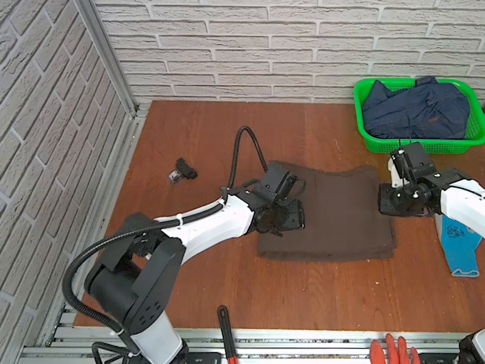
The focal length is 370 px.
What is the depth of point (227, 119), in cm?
122.5
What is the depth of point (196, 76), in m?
1.18
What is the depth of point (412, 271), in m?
0.90
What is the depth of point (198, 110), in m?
1.24
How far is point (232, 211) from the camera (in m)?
0.61
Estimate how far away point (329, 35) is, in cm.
108.7
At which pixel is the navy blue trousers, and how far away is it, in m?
(431, 110), 1.129 m
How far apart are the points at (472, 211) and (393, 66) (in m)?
0.69
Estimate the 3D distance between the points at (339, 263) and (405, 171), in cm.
31.2
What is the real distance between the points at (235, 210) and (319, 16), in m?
0.65
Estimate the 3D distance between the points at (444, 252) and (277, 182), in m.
0.49
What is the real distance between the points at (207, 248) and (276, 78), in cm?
72.4
